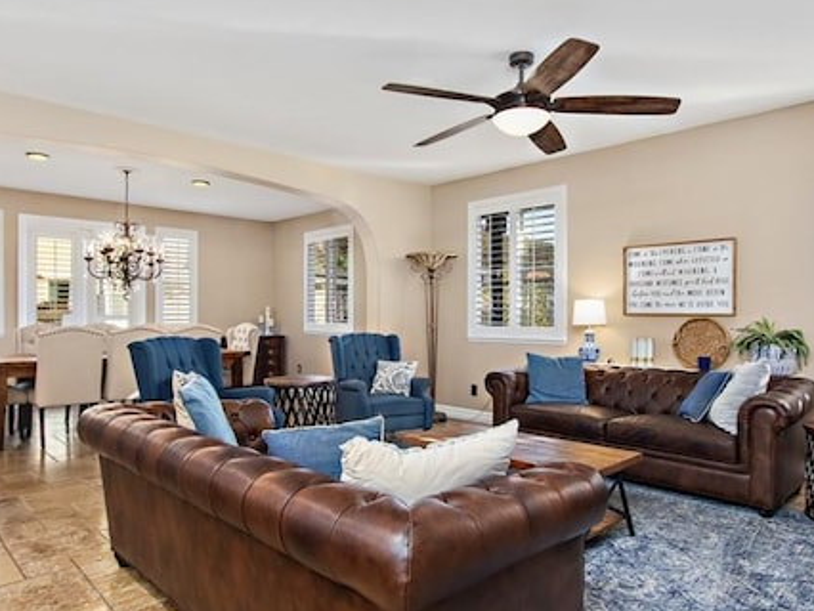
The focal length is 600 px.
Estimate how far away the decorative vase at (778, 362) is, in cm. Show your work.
Opposite edges: (751, 359), (799, 359)
Physical size ≈ 34.1 cm
Apparent size = 799 - 751 = 48 px
Depth = focal length * physical size / apparent size = 600 * 34.1 / 48 = 426.2 cm
